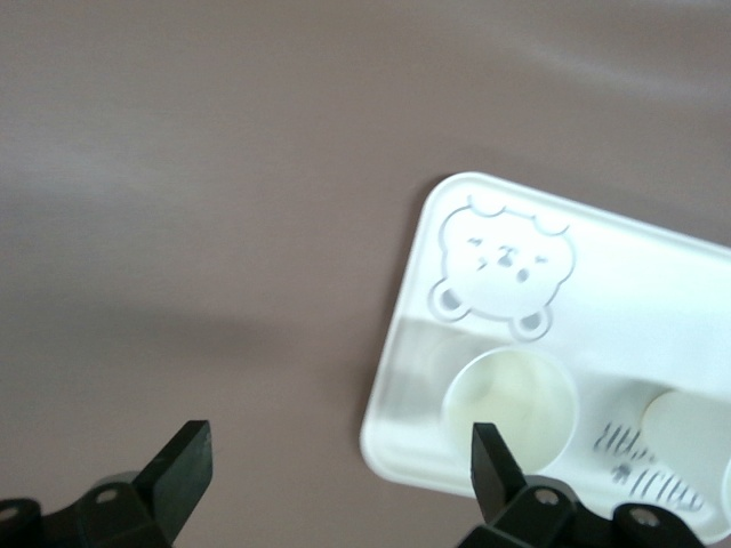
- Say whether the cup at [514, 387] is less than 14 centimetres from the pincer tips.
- no
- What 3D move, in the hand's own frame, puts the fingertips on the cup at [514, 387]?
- right by 11.5 centimetres, down by 3.0 centimetres, forward by 15.4 centimetres
